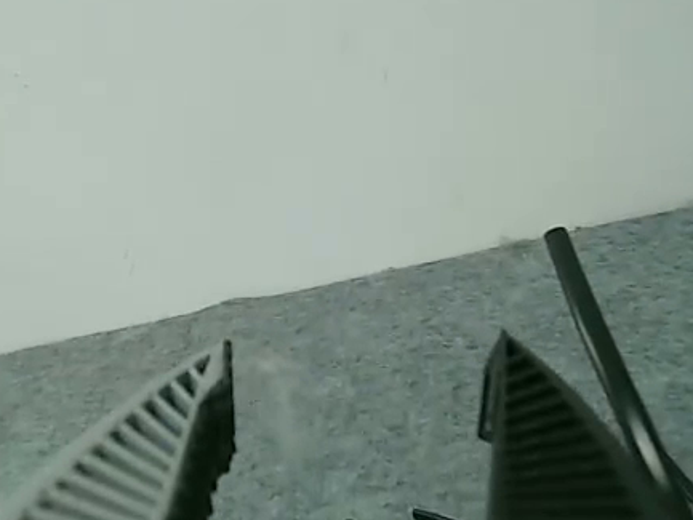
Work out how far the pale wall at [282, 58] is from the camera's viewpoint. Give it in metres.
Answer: Around 0.43 m.
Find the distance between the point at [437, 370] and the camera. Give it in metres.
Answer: Around 0.38 m.
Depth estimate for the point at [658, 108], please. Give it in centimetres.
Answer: Around 45 cm.
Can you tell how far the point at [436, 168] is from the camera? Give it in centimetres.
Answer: Around 46 cm.
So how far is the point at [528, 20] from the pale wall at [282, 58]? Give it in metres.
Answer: Around 0.15 m.
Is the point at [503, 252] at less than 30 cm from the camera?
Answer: No.
